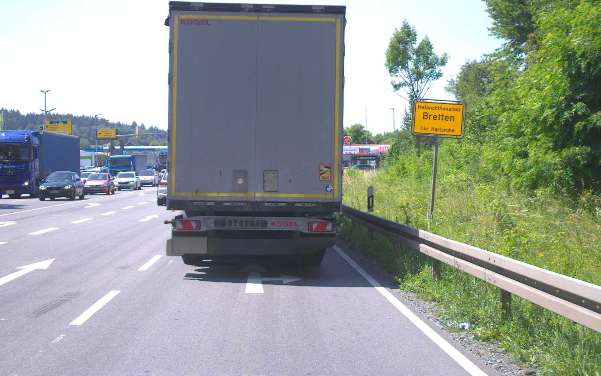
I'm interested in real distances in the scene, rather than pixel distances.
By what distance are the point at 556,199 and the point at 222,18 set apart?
8.70 metres

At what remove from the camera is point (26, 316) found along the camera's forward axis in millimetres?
11471

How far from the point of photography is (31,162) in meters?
62.5

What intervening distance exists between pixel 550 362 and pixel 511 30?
4357 centimetres

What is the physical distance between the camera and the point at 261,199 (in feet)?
50.0

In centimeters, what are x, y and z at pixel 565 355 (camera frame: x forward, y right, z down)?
(820, 204, 130)

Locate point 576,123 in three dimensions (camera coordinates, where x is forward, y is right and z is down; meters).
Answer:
(21.31, 5.51, -1.19)

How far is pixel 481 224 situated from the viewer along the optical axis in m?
23.6

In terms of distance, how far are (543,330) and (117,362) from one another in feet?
11.7

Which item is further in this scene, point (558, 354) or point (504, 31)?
point (504, 31)

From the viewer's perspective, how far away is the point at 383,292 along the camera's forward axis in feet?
47.4

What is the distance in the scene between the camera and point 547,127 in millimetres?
22252

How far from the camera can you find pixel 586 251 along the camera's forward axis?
15.9 metres

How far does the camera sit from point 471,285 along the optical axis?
11.7 metres

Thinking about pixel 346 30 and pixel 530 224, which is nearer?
pixel 346 30

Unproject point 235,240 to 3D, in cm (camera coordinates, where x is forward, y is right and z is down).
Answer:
(1594, -93, 83)

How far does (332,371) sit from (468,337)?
2.36 metres

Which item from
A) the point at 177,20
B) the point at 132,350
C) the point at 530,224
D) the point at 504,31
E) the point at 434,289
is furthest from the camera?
the point at 504,31

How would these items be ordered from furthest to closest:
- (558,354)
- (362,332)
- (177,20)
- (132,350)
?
(177,20)
(362,332)
(132,350)
(558,354)

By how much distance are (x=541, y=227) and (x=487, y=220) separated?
3484 mm

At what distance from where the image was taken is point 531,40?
49.5 metres

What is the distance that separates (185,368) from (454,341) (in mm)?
2870

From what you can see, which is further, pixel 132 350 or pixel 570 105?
pixel 570 105
